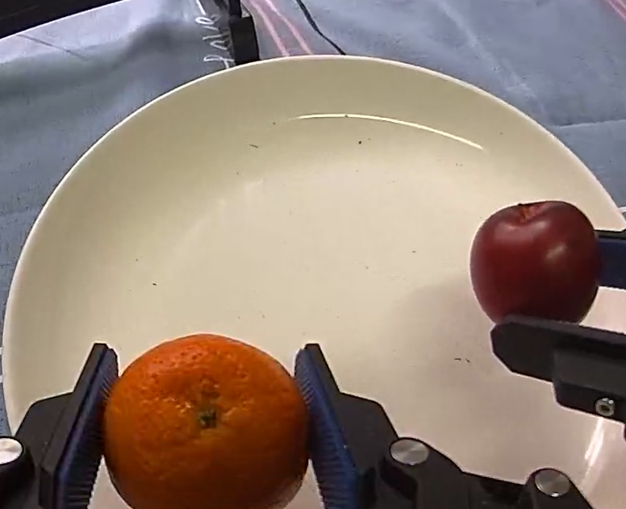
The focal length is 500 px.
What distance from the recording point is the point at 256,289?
0.197m

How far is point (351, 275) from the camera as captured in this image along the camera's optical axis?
0.204m

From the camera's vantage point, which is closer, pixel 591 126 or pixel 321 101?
pixel 321 101

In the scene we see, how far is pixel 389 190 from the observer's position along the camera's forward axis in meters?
0.229

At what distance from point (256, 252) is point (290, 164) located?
0.166 feet

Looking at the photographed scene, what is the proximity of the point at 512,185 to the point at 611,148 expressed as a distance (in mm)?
111

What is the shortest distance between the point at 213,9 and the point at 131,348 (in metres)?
0.241

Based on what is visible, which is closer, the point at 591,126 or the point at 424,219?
the point at 424,219

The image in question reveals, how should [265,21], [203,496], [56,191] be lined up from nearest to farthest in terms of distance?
[203,496] < [56,191] < [265,21]

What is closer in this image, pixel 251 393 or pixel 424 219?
pixel 251 393

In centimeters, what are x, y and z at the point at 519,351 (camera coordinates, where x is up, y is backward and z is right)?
(-2.5, -12.1, 5.5)

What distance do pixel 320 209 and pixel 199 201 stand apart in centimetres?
5.4

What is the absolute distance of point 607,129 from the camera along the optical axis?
0.926 feet

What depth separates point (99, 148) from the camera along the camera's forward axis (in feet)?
0.630

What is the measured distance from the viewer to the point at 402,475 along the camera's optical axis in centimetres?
7.6

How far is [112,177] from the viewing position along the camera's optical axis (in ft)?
0.637

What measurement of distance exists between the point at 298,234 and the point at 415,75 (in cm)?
10.3

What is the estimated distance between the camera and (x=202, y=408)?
87 millimetres

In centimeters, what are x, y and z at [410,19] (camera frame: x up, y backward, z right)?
(16.7, -32.8, 7.7)

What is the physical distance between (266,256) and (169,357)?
11.4 cm

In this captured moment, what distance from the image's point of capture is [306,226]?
21.5cm

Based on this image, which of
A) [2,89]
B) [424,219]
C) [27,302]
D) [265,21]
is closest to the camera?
[27,302]

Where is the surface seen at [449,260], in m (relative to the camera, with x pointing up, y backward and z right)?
(-0.003, -0.210, 0.060)
